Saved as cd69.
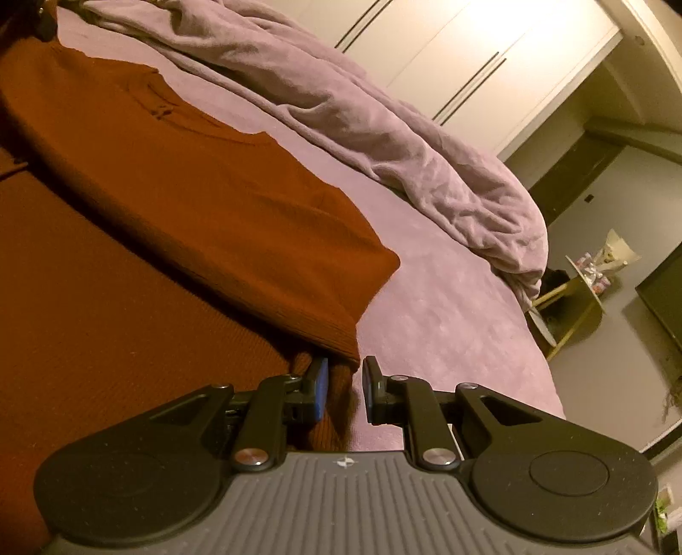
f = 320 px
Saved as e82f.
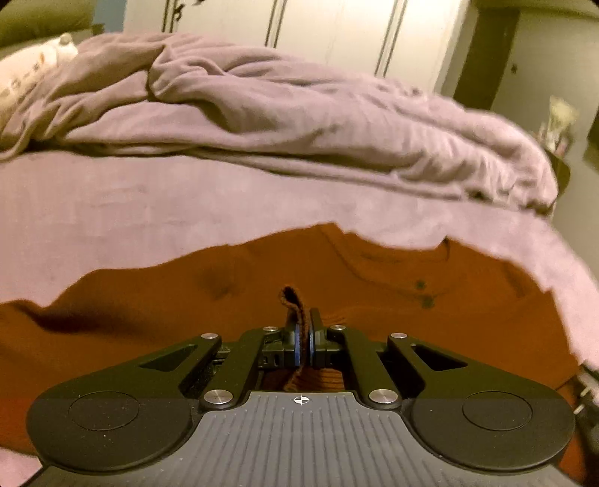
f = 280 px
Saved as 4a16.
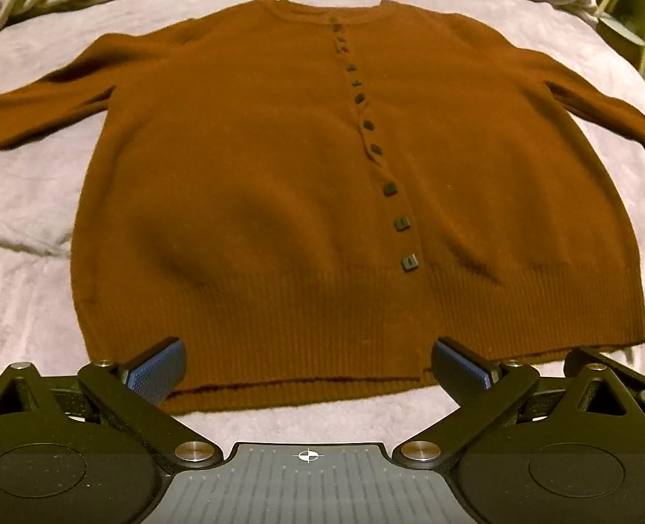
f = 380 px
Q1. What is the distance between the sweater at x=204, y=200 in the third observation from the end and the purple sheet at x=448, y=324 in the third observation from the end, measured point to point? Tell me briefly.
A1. About 23.7 cm.

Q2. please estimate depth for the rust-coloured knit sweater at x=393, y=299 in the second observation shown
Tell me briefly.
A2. Approximately 24.8 cm.

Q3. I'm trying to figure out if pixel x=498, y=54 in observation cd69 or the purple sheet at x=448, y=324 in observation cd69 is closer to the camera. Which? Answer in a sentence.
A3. The purple sheet at x=448, y=324 in observation cd69 is closer.

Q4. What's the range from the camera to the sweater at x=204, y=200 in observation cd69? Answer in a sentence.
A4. I'd say 18.3 cm.

